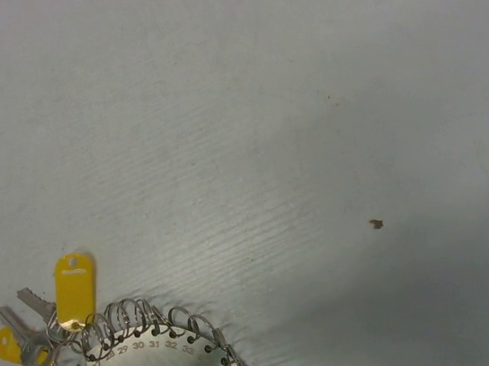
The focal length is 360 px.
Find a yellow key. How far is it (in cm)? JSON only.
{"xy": [75, 268], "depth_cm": 21.1}
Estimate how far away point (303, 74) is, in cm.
18.6
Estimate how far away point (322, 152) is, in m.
0.182
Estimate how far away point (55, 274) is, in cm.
22.0
